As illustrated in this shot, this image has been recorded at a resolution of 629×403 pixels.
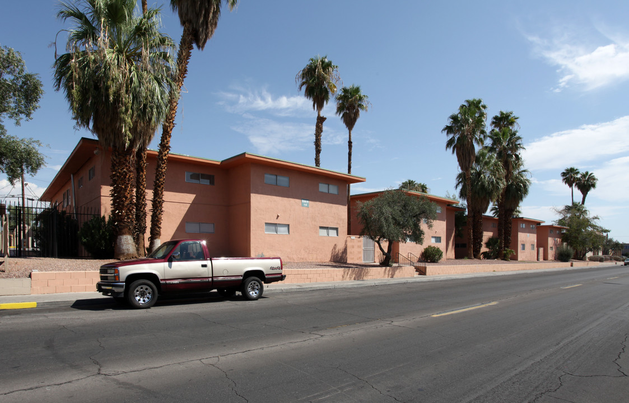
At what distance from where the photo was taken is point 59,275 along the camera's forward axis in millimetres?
11930

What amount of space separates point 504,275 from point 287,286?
63.4 ft

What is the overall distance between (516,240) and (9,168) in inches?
1991

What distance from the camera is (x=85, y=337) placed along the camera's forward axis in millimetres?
6969

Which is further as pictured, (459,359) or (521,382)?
(459,359)

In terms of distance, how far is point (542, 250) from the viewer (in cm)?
5659

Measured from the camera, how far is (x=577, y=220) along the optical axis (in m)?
56.3

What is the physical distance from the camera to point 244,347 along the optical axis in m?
6.52

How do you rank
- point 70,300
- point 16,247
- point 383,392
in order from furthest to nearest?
point 16,247
point 70,300
point 383,392

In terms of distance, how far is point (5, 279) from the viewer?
11.3 meters

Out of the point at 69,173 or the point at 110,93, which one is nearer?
the point at 110,93

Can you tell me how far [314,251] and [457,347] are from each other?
1858 cm

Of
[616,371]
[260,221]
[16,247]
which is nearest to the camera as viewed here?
[616,371]

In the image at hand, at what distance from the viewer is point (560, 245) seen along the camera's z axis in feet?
193

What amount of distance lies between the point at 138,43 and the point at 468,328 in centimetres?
1574

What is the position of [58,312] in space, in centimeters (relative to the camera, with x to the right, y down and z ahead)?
(-604, 262, 931)

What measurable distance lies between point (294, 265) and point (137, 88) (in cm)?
1211

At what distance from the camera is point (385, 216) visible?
2217 cm

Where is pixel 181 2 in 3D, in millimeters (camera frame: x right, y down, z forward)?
(-5883, -8825, 17484)

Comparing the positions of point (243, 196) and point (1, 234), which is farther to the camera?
point (243, 196)

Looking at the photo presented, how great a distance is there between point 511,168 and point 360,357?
41206mm

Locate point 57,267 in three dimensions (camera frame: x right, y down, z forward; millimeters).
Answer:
(-8940, 2308, 13719)

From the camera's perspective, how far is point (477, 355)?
6.45 meters
